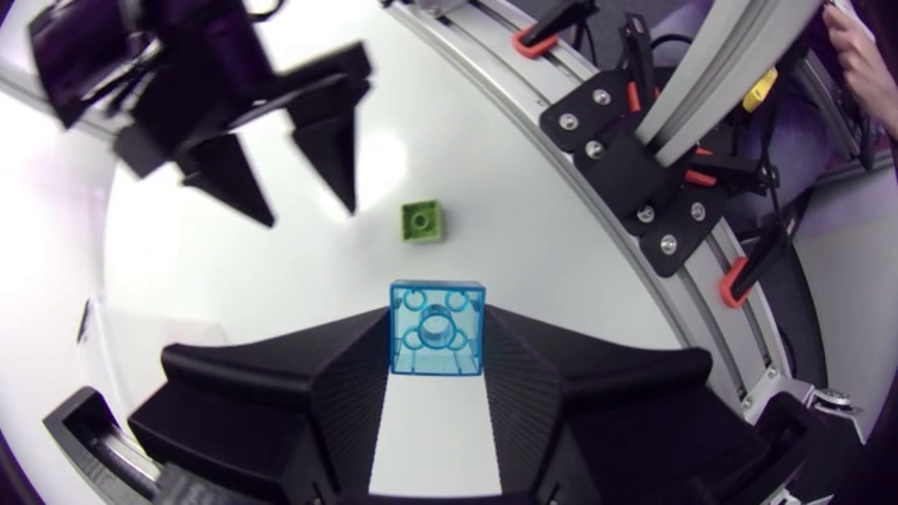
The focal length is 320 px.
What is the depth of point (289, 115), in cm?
14.0
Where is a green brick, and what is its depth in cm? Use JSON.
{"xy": [423, 216], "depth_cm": 26.7}
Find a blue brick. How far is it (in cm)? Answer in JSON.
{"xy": [435, 306], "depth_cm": 10.4}
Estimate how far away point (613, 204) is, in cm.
19.7
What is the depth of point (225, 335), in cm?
31.5
